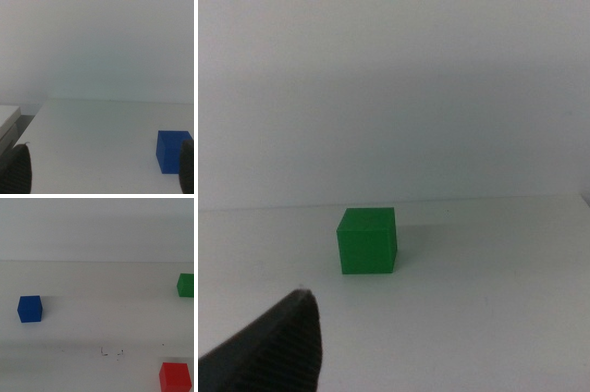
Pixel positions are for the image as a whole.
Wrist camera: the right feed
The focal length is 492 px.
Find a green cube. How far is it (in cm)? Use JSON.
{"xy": [367, 240], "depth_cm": 47.9}
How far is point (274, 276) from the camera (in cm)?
49.5
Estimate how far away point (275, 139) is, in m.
0.633
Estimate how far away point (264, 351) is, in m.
0.086
